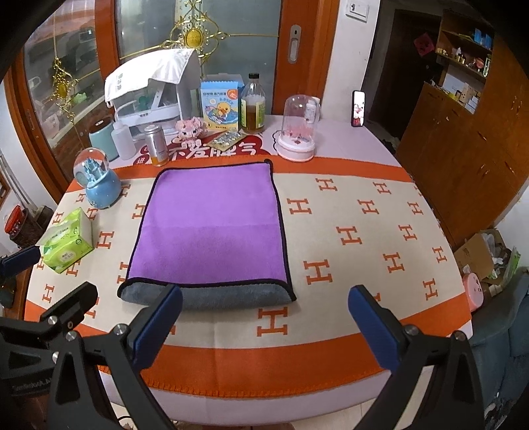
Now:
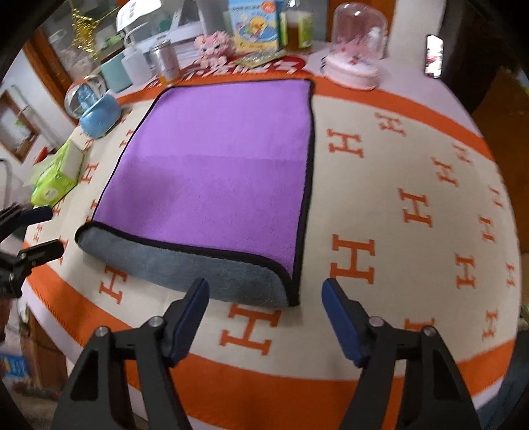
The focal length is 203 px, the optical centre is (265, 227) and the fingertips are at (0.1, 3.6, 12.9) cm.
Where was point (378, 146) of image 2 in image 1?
[320, 203]
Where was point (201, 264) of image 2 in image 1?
[237, 290]
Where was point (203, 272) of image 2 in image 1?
[240, 294]
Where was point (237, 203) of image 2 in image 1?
[244, 253]
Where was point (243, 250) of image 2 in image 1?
[257, 278]
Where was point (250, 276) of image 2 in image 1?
[267, 290]
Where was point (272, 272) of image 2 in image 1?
[278, 285]
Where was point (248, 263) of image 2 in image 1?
[263, 283]
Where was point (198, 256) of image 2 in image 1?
[233, 286]
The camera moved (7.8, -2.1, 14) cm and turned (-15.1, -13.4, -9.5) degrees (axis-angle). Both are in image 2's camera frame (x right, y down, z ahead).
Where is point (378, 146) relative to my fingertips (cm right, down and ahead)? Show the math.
Match in image 1: (320, 203)
Lens distortion: too large to triangulate
Depth by eye ≈ 22.9 cm
Right of the camera ≈ 15.5 cm
Down from the camera ≈ -11.0 cm
From the fingertips = (right, down, depth) - fingertips = (15.5, -11.0, 22.9) - (0.1, 3.6, 12.9) = (15.4, -14.6, 10.0) cm
Would closing now pinch that exact spot? no
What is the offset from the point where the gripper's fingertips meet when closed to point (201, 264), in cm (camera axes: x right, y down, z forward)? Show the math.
Match in image 1: (237, 290)
Lens distortion: small
Corrected for the turn = (237, 290) rotated by (15.1, 13.4, 9.5) degrees = (280, 233)
Disparity in x = 280 - 201 = 79 px
Pixels from centre = 280 - 265 = 15 px
Depth = (focal length * move right - pixels from centre * move ahead) / disparity = (203 * 7.8 - 15 * 14) / 79 = (1583.4 - 210) / 79 = 1373.4 / 79 = 17.4 cm
Right of the camera ≈ -5.7 cm
Down from the camera ≈ 3.3 cm
From the fingertips = (right, down, depth) - fingertips = (-5.7, 3.3, 17.4) - (0.1, 3.6, 12.9) = (-5.8, -0.3, 4.5) cm
Would closing now pinch that exact spot? no
